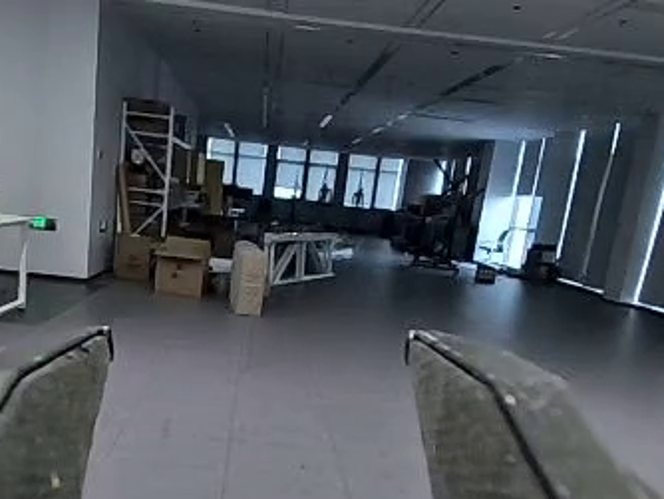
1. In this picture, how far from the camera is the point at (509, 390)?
71 millimeters
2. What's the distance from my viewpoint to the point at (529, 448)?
63 millimeters
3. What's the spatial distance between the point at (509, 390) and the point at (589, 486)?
14 millimeters
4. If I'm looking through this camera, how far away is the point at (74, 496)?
78 millimeters
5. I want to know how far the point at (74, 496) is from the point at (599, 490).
66 millimeters
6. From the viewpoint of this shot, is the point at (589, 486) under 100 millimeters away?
yes
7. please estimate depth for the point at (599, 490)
59 millimeters
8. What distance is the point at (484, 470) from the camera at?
71 millimeters
